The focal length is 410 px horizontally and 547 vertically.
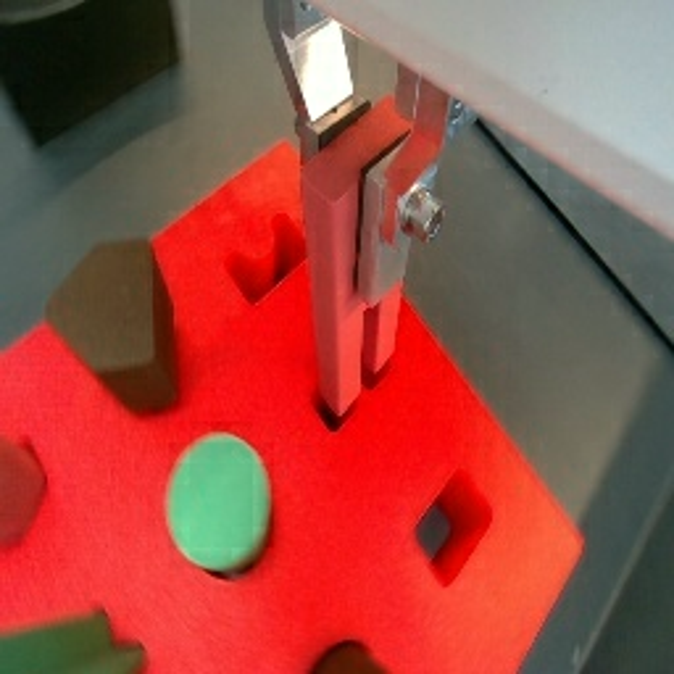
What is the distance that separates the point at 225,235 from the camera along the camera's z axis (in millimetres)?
222

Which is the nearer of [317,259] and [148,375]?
[317,259]

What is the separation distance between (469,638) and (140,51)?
343 mm

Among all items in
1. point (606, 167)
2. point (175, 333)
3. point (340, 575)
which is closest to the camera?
point (606, 167)

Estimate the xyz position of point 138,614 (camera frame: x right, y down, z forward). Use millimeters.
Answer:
(-77, 83, 165)

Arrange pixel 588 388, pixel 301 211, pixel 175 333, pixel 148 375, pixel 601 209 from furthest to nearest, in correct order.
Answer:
1. pixel 601 209
2. pixel 588 388
3. pixel 301 211
4. pixel 175 333
5. pixel 148 375

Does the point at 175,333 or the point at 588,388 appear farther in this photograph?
the point at 588,388

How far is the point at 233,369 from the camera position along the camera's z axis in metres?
0.200

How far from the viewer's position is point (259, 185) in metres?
0.235

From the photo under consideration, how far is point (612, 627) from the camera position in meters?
0.231

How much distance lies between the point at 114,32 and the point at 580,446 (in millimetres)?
372

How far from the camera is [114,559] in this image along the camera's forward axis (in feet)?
0.557

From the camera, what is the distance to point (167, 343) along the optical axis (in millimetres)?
173

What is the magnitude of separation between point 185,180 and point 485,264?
0.219 metres

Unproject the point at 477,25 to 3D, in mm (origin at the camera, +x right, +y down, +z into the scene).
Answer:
(24, -39, 67)

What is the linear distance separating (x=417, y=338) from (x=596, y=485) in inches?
5.78

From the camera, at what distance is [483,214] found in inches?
12.33

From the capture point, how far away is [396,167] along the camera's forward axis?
0.112 metres

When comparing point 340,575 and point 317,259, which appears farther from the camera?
point 340,575

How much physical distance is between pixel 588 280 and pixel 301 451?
0.248 metres

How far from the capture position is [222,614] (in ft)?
0.554

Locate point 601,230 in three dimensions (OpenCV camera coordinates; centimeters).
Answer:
(20.4, -6.2, 30.6)

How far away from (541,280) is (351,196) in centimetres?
23.8
